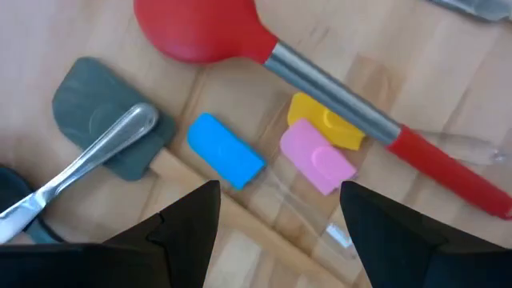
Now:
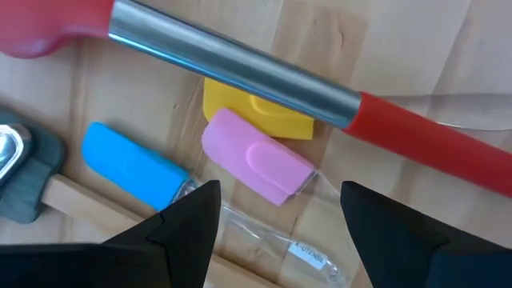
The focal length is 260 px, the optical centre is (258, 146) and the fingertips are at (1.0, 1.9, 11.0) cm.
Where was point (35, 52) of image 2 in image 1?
[193, 58]
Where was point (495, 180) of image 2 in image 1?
[475, 195]
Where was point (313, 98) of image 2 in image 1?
[373, 123]
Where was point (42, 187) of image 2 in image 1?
[154, 155]
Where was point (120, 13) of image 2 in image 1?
[278, 52]
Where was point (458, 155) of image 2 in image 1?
[454, 174]
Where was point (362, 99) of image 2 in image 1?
[401, 129]
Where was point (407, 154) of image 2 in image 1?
[421, 169]
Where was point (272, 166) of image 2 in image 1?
[328, 165]
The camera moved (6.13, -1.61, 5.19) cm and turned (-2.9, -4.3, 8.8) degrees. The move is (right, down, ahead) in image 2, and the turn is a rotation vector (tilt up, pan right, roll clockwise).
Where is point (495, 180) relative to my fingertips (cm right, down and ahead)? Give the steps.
In image 1: (475, 195)
Lens distortion: small
Corrected for the turn = (475, 195) rotated by (2.9, 4.3, -8.8) degrees = (513, 147)
Shift in y = 147 − 180 = -33 px
Pixels from centre = 147 − 146 = 1 px
Depth = (focal length × move down − pixels from centre × move ahead) / shift = (260 × (-1.61) − 1 × 5.19) / (-33) = (-418.6 − 5.19) / (-33) = -423.79 / (-33) = 12.8 cm
Right of the camera ≈ 11.9 cm
Down from the camera ≈ 1.7 cm
From the fingertips = (right, down, depth) − fingertips = (11.9, 1.7, 12.8) − (1.0, 1.9, 11.0) = (10.9, -0.2, 1.8) cm
Between the fingers? no
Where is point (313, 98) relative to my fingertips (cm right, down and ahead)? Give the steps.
In image 1: (373, 123)
Lens distortion: small
Corrected for the turn = (373, 123) rotated by (2.9, 4.3, -8.8) degrees = (392, 89)
Shift in x = 392 − 313 = 79 px
Pixels from centre = 392 − 258 = 134 px
Depth = (focal length × move right − pixels from centre × move ahead) / shift = (260 × 6.13 − 134 × 5.19) / 79 = (1593.8 − 695.46) / 79 = 898.34 / 79 = 11.4 cm
Right of the camera = (x − centre x) × depth / focal length = (313 − 258) × 11.4 / 260 = 2.4 cm
Down from the camera = (y − centre y) × depth / focal length = (98 − 146) × 11.4 / 260 = -2.1 cm
From the fingertips = (right, down, depth) − fingertips = (2.4, -2.1, 11.4) − (1.0, 1.9, 11.0) = (1.4, -4.0, 0.4) cm
Between the fingers? no
